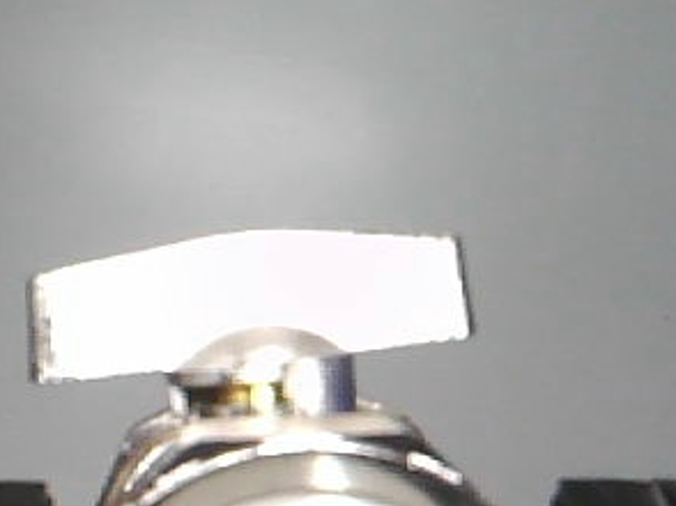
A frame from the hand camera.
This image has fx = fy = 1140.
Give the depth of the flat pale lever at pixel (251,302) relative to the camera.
The camera is 12.8 cm from the flat pale lever at pixel (251,302).
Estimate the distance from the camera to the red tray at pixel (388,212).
I can't answer that: there isn't a red tray in the photo.
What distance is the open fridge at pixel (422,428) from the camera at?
No open fridge in view, so I can't say.
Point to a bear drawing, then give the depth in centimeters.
I can't find the bear drawing in this picture.
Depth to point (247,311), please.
Roughly 12.7 cm from the viewpoint.
